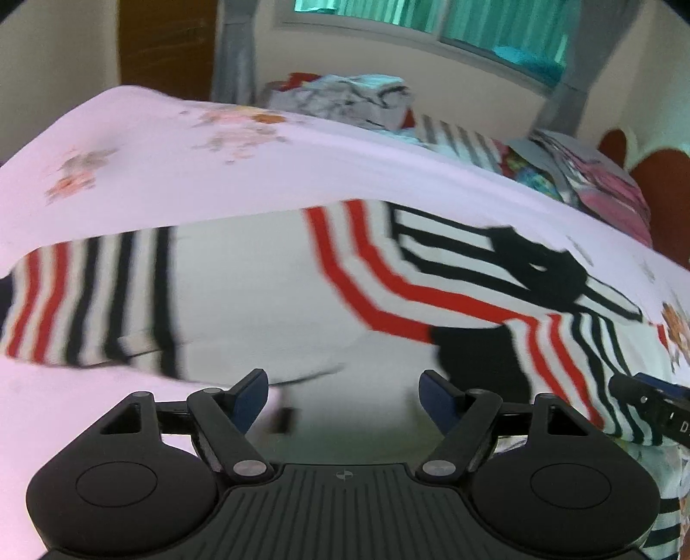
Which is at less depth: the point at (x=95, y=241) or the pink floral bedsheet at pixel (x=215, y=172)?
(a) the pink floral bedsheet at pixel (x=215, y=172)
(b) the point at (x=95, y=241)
b
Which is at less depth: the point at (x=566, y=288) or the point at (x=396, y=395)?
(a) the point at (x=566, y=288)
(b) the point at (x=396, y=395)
b
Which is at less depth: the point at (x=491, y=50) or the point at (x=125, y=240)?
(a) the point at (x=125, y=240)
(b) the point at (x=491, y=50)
a
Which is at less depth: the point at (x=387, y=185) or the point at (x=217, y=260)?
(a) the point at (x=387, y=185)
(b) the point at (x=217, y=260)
b
